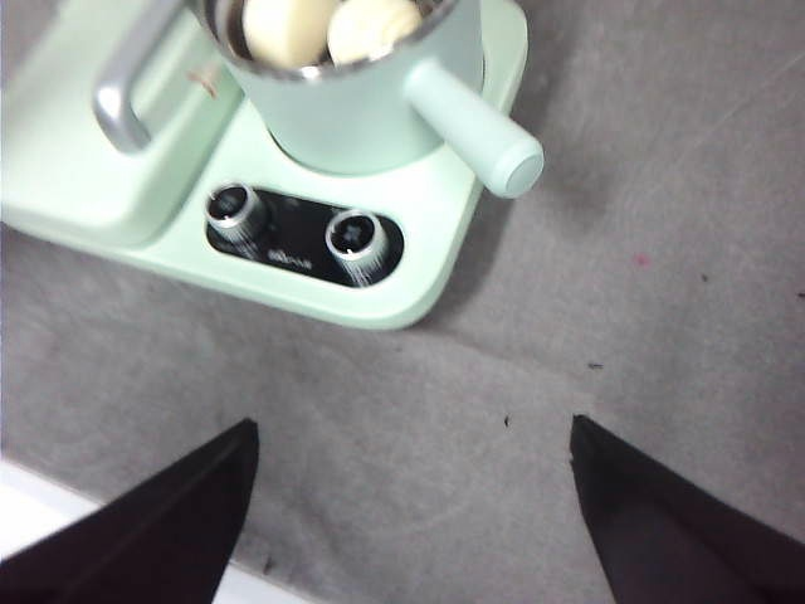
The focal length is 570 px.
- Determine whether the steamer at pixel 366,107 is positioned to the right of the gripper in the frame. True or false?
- False
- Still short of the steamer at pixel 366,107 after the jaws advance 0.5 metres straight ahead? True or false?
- False
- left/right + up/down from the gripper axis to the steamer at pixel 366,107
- 0.025 metres to the left, 0.058 metres up
